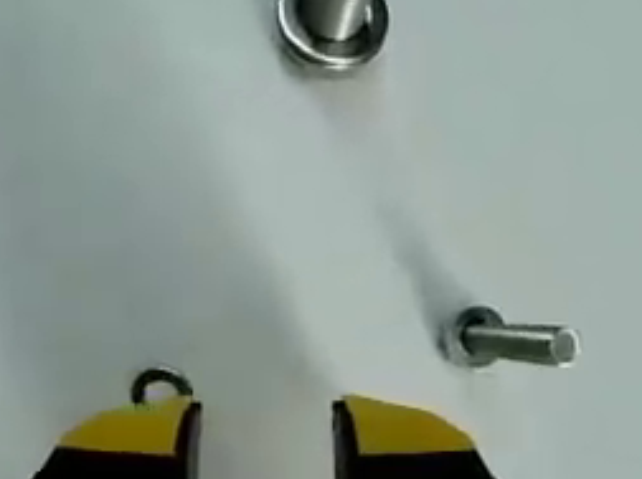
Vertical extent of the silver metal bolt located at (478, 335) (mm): 65
